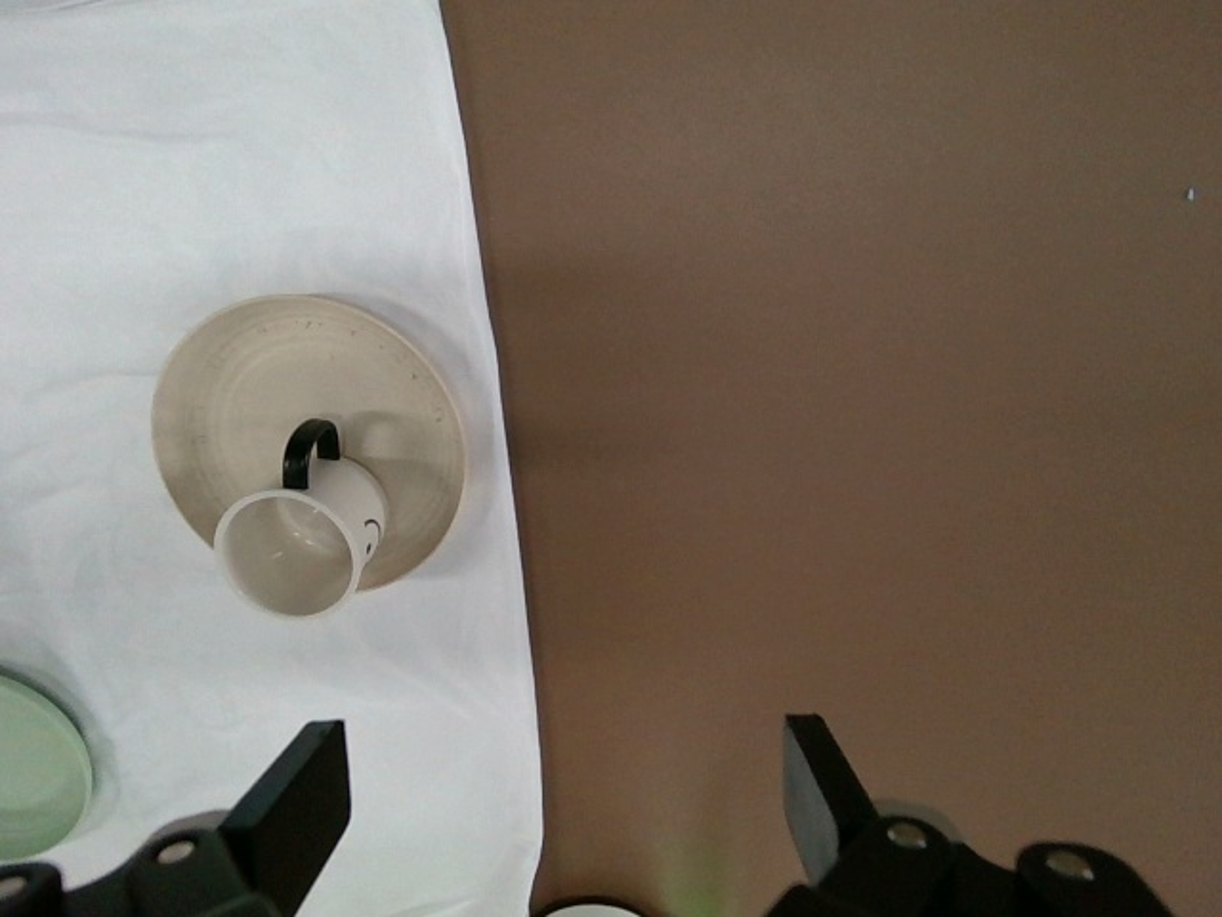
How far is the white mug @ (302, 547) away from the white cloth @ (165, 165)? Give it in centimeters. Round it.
28 cm
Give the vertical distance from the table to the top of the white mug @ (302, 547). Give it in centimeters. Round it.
9 cm
